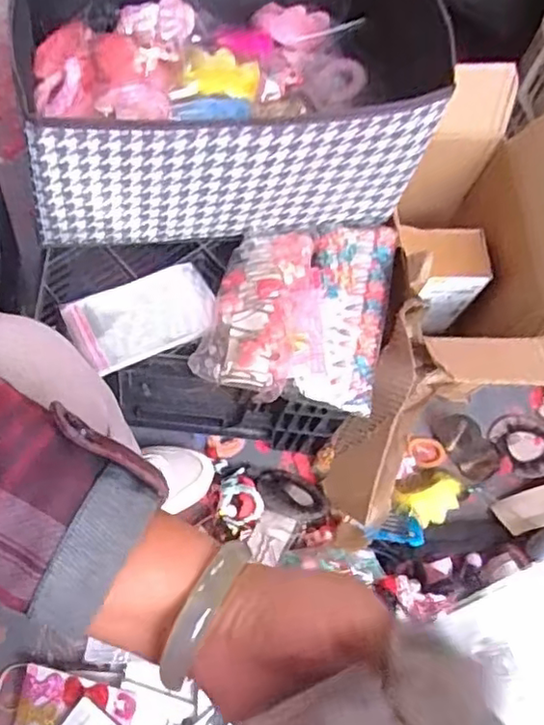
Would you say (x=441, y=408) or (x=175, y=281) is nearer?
(x=175, y=281)

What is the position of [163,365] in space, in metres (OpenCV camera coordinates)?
(-0.128, 0.010, 0.704)

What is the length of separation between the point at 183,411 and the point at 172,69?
38.4 centimetres

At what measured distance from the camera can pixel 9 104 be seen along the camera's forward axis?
3.678ft

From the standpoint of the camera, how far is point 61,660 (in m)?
0.667

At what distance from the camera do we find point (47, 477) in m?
0.259

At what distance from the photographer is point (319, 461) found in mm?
864

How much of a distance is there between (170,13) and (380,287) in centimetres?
40.8

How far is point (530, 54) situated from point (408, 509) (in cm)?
69.5

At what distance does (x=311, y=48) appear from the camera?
87.9cm

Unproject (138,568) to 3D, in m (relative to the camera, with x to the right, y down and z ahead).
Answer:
(-0.059, 0.091, 0.256)

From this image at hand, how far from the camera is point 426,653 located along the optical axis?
8.91 inches

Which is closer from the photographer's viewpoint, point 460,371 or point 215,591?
point 215,591

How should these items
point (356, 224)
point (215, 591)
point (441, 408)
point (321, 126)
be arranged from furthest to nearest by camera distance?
point (441, 408) > point (356, 224) > point (321, 126) > point (215, 591)

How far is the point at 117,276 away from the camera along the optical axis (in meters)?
0.748

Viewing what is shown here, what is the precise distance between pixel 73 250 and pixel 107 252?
0.133 feet

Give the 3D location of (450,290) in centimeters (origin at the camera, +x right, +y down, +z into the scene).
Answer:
(21.4, -7.6, 91.4)

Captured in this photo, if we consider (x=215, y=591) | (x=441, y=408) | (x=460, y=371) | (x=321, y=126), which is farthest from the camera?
(x=441, y=408)

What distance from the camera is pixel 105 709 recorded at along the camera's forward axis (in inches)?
24.38

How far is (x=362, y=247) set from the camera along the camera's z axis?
0.786 m

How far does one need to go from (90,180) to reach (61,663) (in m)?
0.538

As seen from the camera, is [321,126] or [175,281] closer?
[321,126]

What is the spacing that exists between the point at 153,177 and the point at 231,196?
0.300 ft
